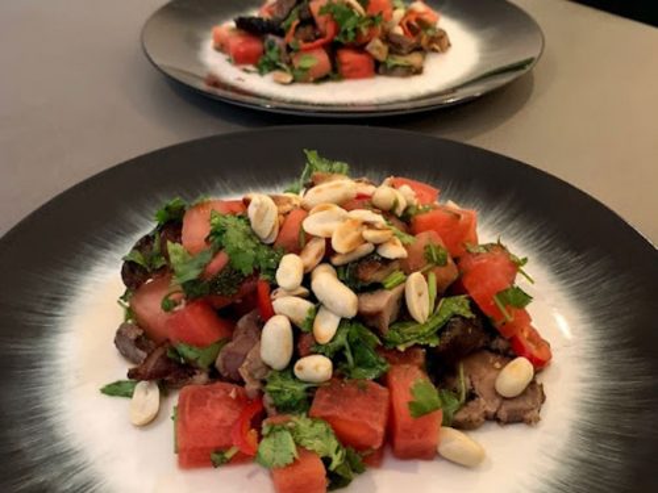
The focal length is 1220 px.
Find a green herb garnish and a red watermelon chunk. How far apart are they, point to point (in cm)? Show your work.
Green herb garnish: at (429, 326), depth ≈ 42.6 cm
Red watermelon chunk: at (404, 422), depth ≈ 40.2 cm
Offset across the image ≈ 3.2 cm
Depth offset = 42.6 - 40.2 = 2.4 cm
Distance = √(offset across the image² + depth offset²) = √(3.2² + 2.4²) = 4.0 cm
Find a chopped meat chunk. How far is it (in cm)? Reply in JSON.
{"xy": [490, 397], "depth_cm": 42.2}
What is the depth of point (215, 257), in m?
0.437
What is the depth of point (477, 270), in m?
0.441
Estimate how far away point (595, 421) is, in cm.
41.2
